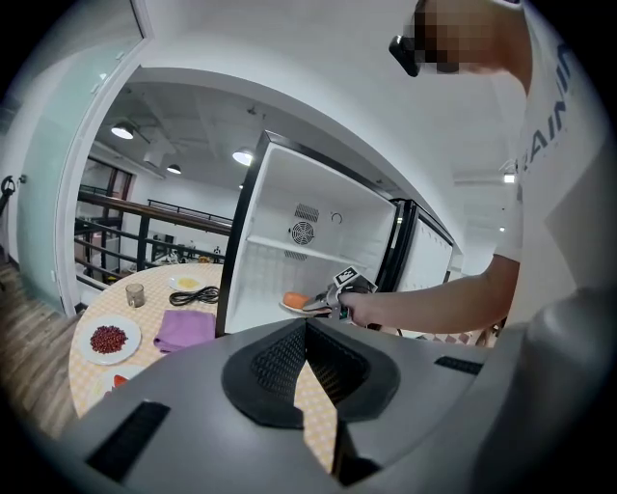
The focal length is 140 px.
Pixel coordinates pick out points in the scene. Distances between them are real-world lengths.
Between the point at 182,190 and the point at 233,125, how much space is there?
9.326 feet

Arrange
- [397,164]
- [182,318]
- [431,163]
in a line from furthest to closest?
[431,163] → [397,164] → [182,318]

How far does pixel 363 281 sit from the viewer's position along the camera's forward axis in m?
0.323

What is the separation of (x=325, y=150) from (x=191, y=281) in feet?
9.996

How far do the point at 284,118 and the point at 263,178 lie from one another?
2670 millimetres

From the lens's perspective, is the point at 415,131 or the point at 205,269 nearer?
the point at 205,269

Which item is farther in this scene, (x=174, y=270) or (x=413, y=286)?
(x=174, y=270)

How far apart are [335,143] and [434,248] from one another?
2.711 metres

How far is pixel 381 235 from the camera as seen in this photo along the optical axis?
0.389 meters

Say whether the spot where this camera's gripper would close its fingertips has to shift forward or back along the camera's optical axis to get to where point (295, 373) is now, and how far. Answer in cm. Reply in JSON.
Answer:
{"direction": "back", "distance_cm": 2.6}

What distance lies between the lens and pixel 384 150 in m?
1.262

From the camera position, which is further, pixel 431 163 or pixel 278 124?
pixel 278 124

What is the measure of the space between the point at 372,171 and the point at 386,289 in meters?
3.280

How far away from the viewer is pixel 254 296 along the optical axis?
450 millimetres

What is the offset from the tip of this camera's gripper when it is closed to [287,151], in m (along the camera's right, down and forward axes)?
(-0.045, -0.235, 0.139)

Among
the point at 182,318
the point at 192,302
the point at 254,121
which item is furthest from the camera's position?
the point at 254,121

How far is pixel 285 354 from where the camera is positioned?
77mm

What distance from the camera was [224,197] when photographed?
13.126 ft

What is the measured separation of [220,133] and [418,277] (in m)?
3.649

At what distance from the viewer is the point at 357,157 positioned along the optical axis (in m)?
2.543

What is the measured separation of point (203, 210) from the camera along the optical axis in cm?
385.8

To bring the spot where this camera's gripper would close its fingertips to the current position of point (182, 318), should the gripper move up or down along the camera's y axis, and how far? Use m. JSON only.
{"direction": "down", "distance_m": 0.123}

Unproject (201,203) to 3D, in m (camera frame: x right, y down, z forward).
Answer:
(-3.240, -1.335, 3.771)

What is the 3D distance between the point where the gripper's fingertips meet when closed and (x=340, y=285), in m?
0.224

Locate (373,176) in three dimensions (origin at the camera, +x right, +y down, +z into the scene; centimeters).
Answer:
(150.6, -161.2, 295.9)

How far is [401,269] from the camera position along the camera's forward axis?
13.56 inches

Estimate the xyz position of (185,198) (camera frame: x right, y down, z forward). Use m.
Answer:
(-3.694, -1.476, 3.545)
